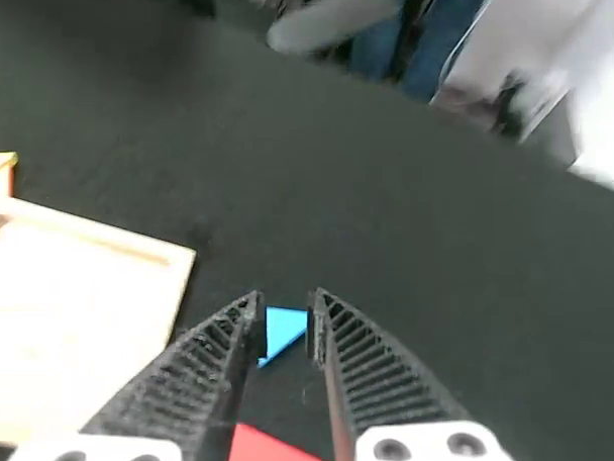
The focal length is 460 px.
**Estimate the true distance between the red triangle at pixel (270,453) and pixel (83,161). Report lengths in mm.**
211 millimetres

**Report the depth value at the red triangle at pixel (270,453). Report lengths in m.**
0.232 metres

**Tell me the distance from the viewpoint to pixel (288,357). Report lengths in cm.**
26.3 centimetres

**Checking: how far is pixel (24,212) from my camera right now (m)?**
0.265 metres

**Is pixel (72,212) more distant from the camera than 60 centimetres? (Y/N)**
N

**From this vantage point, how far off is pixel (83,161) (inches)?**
11.6 inches

